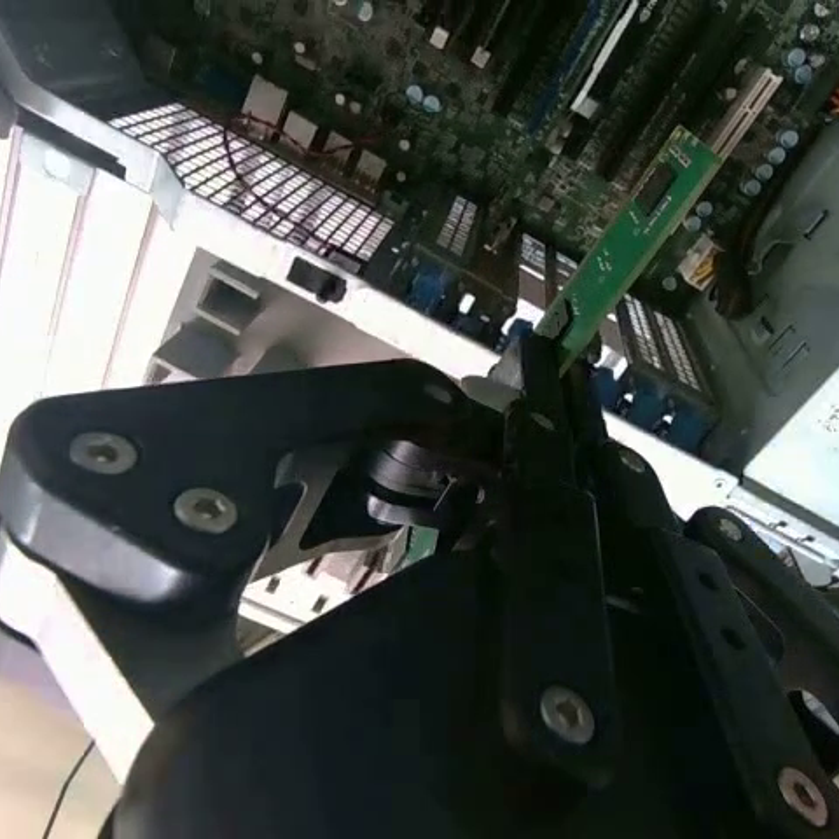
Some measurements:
larger camera distance the ram or the motherboard = The motherboard.
the ram max extent = 53 mm.
